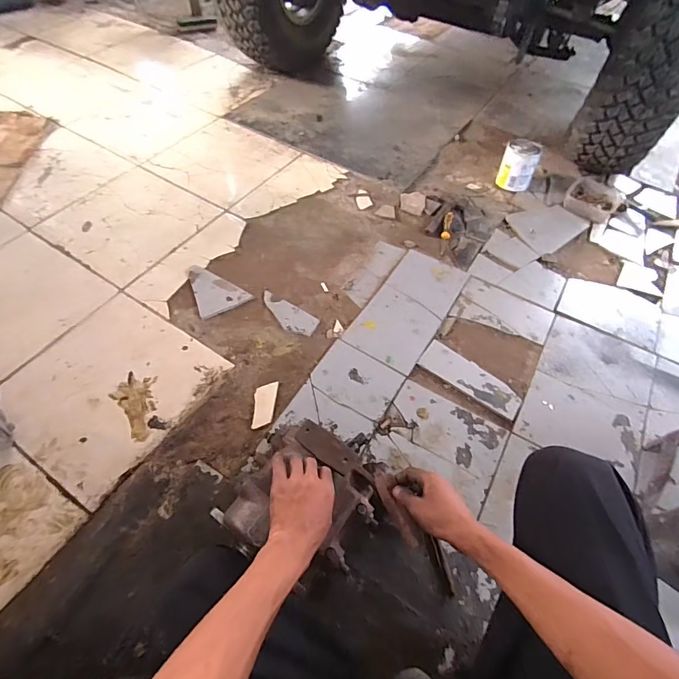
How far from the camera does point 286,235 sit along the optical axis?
4.034 ft

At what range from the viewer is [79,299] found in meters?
1.048

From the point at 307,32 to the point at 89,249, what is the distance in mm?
1421

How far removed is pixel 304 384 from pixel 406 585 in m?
0.441

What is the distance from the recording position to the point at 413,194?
4.440 feet

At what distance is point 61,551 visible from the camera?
726 mm

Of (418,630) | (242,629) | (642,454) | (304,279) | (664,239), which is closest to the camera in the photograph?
(242,629)

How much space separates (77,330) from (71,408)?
212mm

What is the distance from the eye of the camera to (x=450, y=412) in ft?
2.983

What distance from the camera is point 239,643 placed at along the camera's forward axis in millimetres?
358

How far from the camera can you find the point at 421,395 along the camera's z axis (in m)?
0.931

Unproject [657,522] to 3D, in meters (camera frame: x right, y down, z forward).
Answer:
(0.519, 0.299, 0.669)

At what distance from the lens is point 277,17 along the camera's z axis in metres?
1.713

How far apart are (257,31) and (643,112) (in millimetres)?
1285

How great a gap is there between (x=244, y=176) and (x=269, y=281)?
0.480 meters

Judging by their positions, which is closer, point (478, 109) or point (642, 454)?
point (642, 454)

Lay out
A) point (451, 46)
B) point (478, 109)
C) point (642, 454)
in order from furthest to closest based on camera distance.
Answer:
point (451, 46) → point (478, 109) → point (642, 454)

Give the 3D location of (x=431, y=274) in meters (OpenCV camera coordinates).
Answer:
(0.257, -0.180, 1.141)

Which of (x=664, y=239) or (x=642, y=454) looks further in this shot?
(x=664, y=239)

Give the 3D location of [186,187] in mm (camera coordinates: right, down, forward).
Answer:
(-498, -496, 1339)

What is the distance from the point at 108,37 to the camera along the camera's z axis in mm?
1921

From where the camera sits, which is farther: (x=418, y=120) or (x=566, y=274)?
(x=418, y=120)

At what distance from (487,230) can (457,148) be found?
441 millimetres
